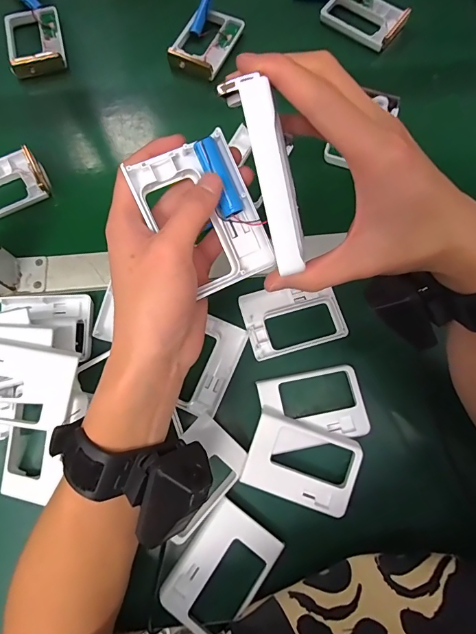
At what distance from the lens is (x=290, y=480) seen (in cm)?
35.1

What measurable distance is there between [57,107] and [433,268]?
1.644ft

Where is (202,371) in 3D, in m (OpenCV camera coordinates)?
(-0.035, 0.052, 0.381)

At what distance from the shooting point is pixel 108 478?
231mm

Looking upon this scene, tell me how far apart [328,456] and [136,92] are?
1.892 feet

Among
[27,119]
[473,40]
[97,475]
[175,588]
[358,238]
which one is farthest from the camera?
[473,40]

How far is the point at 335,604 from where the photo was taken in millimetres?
278

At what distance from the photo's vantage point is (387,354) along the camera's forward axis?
37.7 cm

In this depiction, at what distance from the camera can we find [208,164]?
23.7 centimetres

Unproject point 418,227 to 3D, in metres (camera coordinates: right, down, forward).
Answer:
(0.092, -0.046, 0.200)

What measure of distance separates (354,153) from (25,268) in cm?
35.6

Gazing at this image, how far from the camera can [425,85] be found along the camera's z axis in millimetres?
508

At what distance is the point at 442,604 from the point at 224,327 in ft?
0.830

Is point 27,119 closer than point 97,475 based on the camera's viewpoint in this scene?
No

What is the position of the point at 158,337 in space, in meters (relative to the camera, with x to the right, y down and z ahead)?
(-0.042, 0.011, 0.208)

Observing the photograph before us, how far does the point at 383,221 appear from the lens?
0.196 metres

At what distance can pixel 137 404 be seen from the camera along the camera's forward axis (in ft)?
0.730

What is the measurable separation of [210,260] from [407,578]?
247mm

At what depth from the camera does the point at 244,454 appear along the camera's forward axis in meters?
0.350

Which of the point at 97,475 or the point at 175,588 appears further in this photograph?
the point at 175,588

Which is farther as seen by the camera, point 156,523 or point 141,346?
point 156,523

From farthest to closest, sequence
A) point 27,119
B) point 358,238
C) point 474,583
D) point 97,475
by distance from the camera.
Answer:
1. point 27,119
2. point 474,583
3. point 97,475
4. point 358,238

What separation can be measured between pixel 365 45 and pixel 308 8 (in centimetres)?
9.7
